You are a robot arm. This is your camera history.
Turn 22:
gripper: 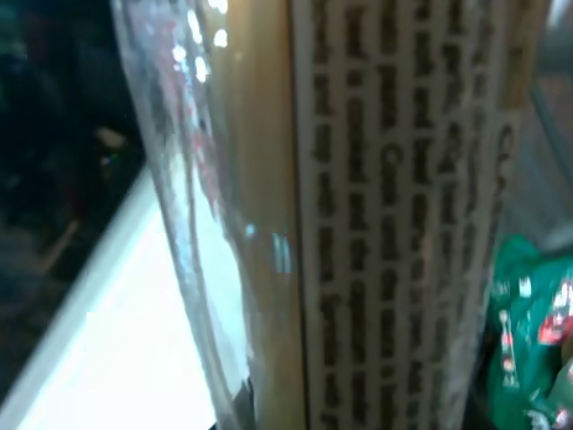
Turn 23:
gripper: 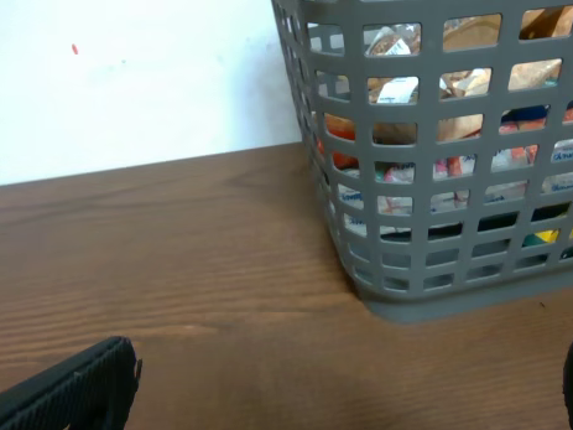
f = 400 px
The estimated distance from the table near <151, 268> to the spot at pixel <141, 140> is 27 cm.
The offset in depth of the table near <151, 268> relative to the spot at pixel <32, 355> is 8 cm.
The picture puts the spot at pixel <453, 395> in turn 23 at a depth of 25 cm.
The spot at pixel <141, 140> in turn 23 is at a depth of 61 cm.
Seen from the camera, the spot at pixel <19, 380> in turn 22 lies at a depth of 36 cm.
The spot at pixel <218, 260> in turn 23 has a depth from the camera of 40 cm.
